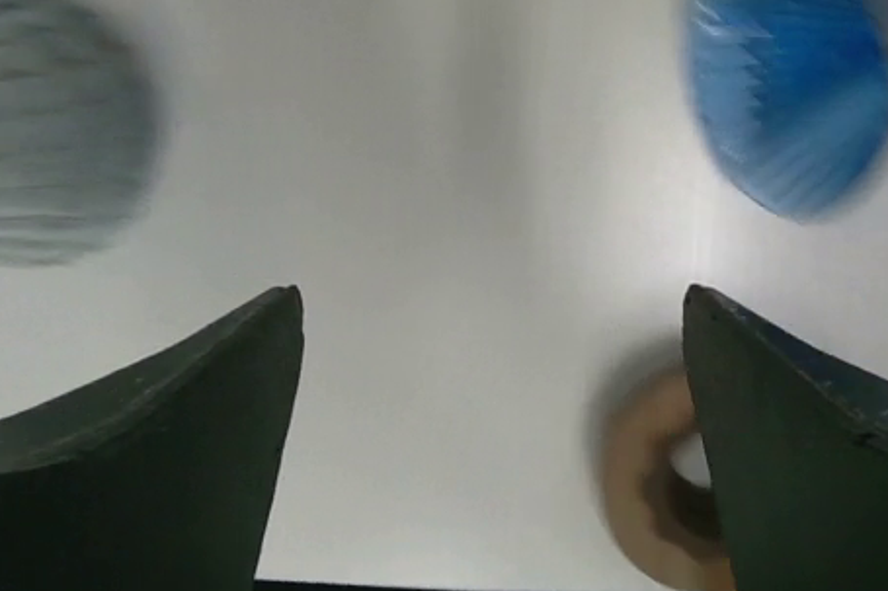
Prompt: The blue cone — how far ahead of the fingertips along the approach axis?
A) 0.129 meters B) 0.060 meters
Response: A) 0.129 meters

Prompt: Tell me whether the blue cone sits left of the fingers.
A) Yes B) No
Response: B) No

